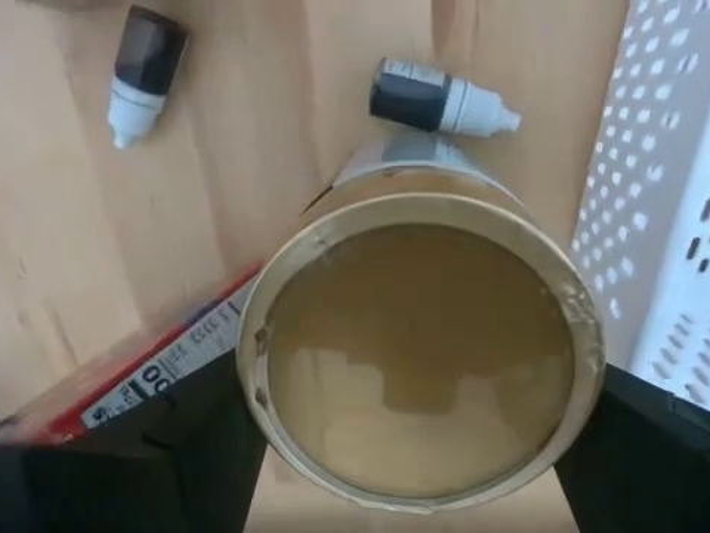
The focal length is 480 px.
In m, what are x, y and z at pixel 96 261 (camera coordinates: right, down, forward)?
(-0.113, -0.002, 0.213)

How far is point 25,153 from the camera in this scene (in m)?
0.199

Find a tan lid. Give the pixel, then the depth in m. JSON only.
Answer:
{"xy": [417, 356], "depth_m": 0.077}

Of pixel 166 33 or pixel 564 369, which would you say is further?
pixel 166 33

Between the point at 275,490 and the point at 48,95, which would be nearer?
the point at 48,95

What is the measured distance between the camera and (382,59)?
161 mm

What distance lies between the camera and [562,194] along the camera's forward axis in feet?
0.562

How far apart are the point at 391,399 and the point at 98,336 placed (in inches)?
7.68

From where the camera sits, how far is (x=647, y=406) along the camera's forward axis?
69mm

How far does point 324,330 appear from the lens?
0.077 m

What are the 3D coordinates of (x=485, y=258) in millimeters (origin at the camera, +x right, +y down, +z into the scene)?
(19, -1, 70)

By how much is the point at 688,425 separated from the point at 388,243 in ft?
0.157

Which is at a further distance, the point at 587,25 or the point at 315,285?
the point at 587,25

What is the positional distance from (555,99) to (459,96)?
3.6 cm

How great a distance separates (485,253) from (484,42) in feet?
0.383

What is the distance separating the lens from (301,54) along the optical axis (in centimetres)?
16.8

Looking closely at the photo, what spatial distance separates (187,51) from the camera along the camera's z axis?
0.174m

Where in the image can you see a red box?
[119, 393]

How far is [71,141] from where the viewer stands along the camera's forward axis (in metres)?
0.194
